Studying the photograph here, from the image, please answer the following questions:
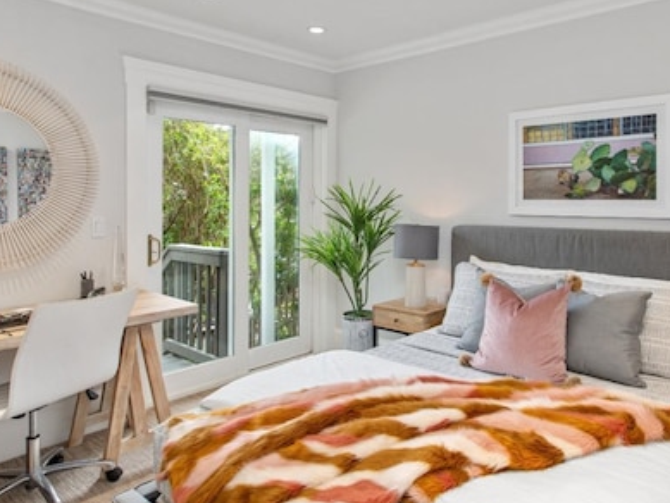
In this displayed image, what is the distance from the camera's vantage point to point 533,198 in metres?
3.28

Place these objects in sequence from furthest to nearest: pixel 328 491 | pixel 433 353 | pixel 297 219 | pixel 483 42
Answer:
pixel 297 219, pixel 483 42, pixel 433 353, pixel 328 491

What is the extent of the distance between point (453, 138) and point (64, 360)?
2.71 metres

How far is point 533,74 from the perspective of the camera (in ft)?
10.7

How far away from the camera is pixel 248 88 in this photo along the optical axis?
3899 mm

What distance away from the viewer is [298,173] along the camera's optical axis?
4.46 metres

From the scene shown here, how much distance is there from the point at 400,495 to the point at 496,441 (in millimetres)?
337

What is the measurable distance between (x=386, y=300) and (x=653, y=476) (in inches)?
115

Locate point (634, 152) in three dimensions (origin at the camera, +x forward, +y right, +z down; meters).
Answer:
(2.83, 1.70, -0.56)

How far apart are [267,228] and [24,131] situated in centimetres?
176

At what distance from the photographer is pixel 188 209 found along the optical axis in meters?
3.78

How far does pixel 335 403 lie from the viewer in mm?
1776

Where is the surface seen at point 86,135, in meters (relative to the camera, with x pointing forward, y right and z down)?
(3.20, -1.41, -0.67)

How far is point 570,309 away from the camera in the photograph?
2.46 m

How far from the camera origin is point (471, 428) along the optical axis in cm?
158

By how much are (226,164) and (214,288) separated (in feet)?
3.00

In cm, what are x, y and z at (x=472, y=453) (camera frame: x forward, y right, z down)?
(144, 38, 55)

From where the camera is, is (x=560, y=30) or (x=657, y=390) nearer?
(x=657, y=390)

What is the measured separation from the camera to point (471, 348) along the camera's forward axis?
2.66 m

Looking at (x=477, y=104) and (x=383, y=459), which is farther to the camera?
(x=477, y=104)

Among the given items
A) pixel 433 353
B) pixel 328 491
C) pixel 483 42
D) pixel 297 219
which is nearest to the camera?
pixel 328 491

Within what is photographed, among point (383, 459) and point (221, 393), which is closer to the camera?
point (383, 459)

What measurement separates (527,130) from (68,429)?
10.9 feet
